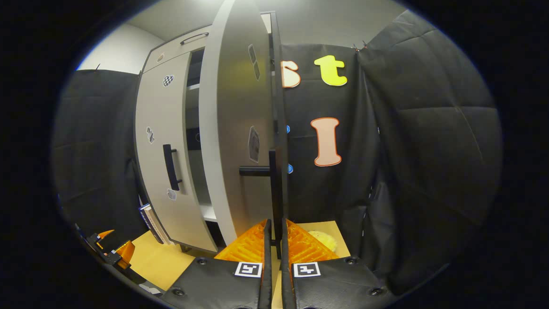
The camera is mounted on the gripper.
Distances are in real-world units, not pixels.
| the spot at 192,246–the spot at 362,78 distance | 1417 mm |
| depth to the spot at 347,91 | 838 mm |
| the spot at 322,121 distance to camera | 872 mm |
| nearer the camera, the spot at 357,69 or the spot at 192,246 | The spot at 192,246 |
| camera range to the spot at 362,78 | 792 mm |
